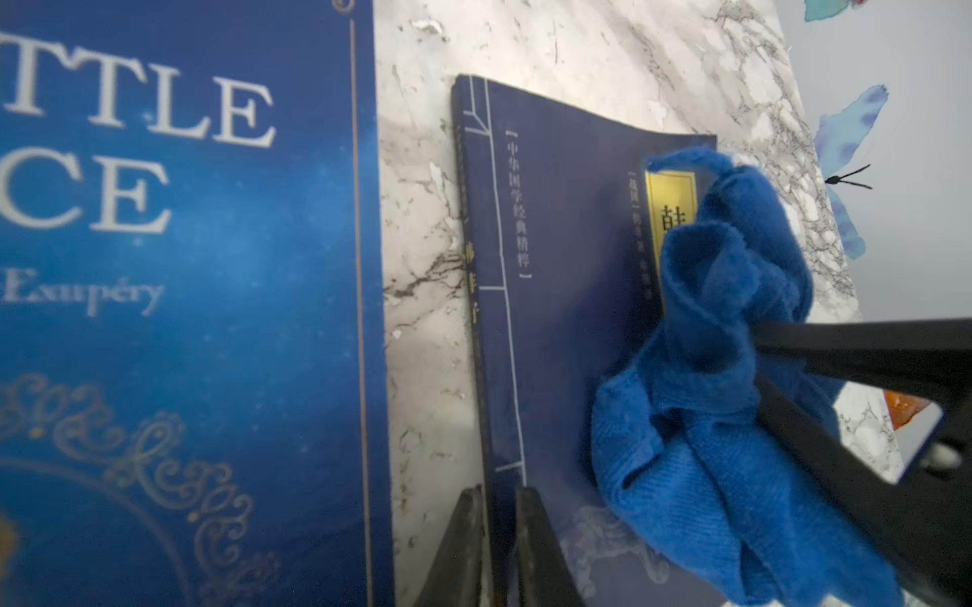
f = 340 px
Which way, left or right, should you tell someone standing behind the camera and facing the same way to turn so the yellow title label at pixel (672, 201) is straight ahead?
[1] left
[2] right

2

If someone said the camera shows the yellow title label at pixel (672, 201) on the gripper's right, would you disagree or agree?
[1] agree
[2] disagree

1

